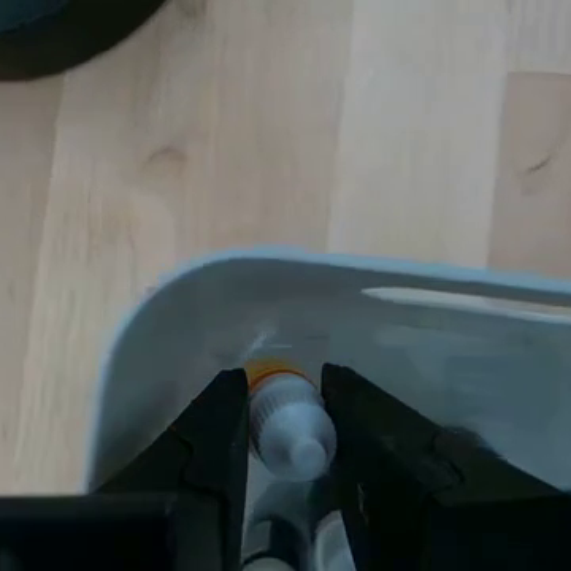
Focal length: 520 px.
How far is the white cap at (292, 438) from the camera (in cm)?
9.4
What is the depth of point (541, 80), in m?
0.14
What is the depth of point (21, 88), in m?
0.17
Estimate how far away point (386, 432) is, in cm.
7.4
